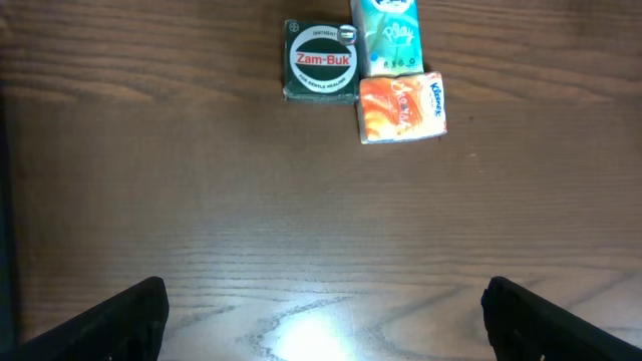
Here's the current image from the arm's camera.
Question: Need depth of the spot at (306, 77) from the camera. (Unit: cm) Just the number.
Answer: 26.8

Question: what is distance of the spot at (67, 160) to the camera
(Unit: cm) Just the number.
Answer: 26.9

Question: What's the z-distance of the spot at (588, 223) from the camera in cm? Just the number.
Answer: 33.3

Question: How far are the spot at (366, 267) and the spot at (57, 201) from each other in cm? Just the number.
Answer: 27.2

